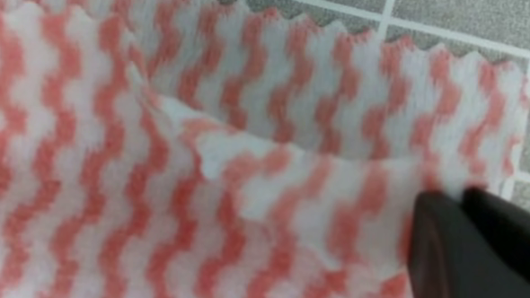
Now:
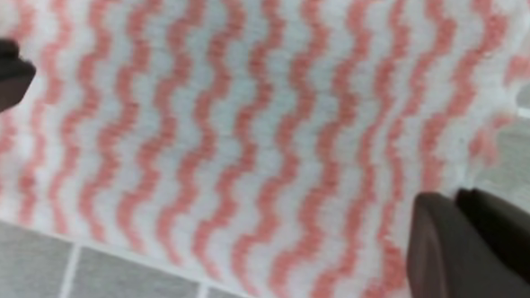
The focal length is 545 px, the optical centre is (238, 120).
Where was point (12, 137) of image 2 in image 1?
out of view
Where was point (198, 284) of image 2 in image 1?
out of view
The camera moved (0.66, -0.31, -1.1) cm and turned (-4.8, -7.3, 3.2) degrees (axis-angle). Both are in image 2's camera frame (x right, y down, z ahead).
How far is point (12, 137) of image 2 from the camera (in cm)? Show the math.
Match in image 1: out of view, so can't triangulate
Depth ≈ 18.2 cm
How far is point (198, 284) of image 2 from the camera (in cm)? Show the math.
Match in image 1: out of view, so can't triangulate
Depth ≈ 17.3 cm
